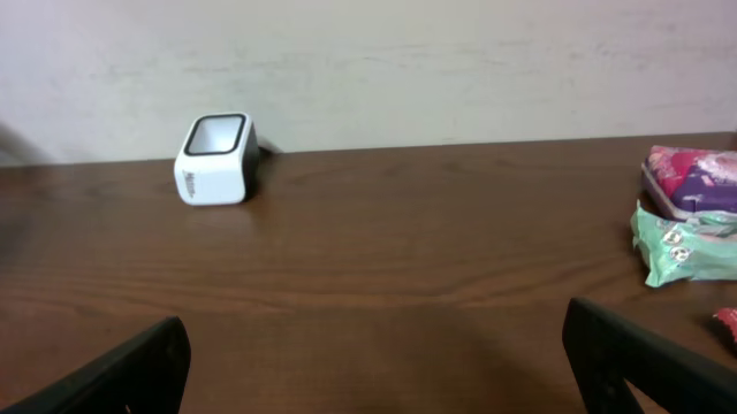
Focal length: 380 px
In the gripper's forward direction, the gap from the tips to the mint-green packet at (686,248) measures 0.196 m.
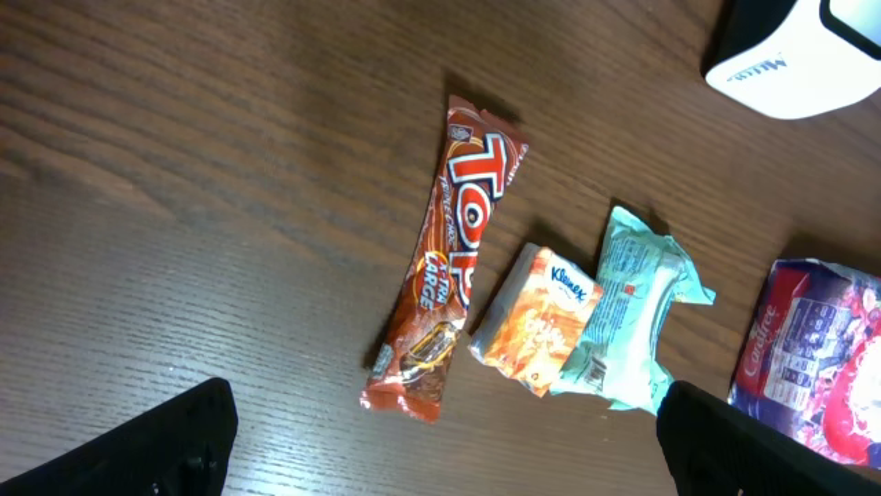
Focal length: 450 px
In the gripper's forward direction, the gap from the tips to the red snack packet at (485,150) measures 0.155 m.
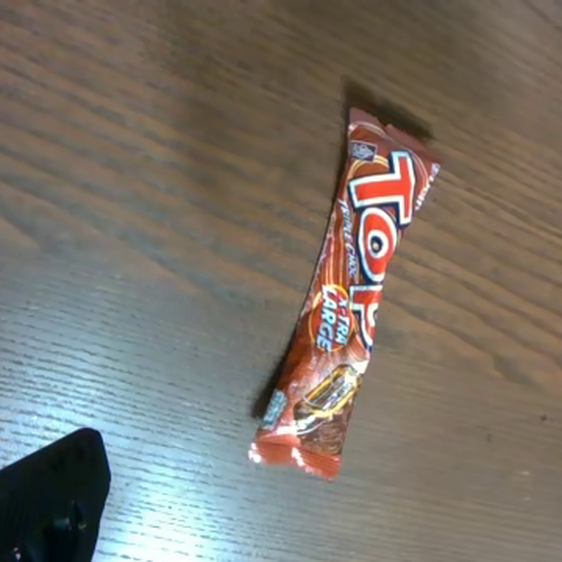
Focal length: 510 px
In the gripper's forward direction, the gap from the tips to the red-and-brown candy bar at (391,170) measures 0.152 m.
